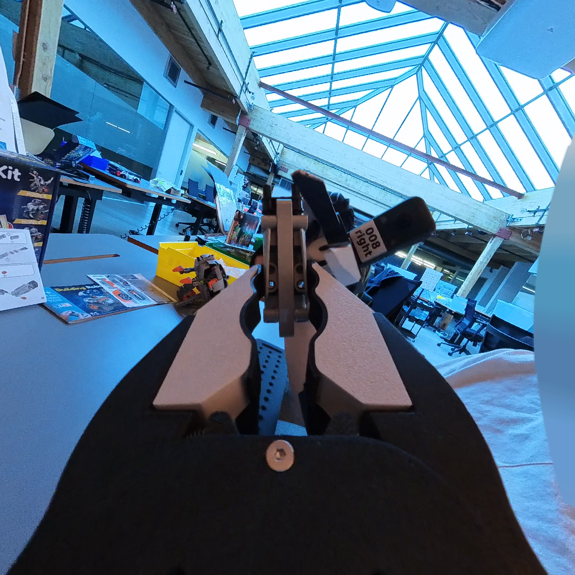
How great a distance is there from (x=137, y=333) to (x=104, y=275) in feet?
0.853

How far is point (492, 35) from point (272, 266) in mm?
2548

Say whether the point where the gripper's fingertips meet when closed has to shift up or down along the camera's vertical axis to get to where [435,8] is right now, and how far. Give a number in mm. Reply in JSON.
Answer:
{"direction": "up", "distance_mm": 2105}

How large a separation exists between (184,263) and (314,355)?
0.697m

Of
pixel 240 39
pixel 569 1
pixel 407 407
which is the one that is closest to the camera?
pixel 407 407

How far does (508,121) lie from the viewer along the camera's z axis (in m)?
4.890

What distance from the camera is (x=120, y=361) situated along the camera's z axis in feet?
1.247

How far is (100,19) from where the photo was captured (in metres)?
3.616

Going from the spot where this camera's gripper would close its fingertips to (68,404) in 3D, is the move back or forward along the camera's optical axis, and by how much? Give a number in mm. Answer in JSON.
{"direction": "forward", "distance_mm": 138}

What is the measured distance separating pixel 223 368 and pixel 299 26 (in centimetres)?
706.3

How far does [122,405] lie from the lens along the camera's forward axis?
6.4cm

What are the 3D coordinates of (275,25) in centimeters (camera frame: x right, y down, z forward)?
(-23.0, -523.5, 481.2)

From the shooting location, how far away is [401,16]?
4.205 m

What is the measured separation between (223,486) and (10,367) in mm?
426

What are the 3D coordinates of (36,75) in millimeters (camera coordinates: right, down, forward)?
(-2267, -1915, 2178)

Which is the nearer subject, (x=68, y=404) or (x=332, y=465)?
(x=332, y=465)

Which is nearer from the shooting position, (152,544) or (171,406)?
(152,544)

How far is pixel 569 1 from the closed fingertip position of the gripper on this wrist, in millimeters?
2369

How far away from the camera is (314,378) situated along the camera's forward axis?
2.88 inches

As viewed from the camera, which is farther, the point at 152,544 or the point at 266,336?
the point at 266,336

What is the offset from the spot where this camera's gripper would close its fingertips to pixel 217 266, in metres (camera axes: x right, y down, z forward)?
(-0.158, -0.032, 0.396)

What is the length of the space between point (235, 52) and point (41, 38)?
3.790 meters

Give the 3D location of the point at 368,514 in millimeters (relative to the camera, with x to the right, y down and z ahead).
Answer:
(14, 40, 42)

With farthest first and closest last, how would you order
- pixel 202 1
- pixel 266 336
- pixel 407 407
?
1. pixel 202 1
2. pixel 266 336
3. pixel 407 407

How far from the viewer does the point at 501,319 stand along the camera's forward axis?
5.054 ft

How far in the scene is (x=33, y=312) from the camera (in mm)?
400

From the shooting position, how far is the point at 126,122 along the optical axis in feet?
15.703
